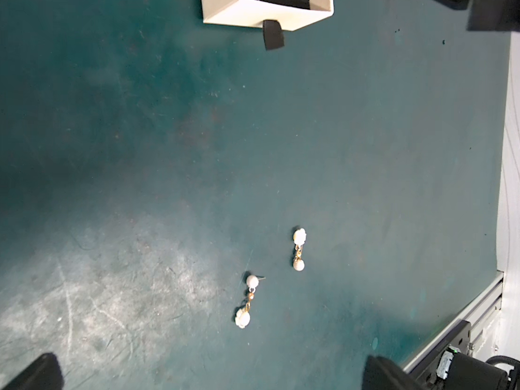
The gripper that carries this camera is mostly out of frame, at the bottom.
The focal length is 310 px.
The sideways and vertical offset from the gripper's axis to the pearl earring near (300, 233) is 0.063 meters right and 0.038 meters down.
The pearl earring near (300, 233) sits 0.154 meters from the gripper's fingertips.
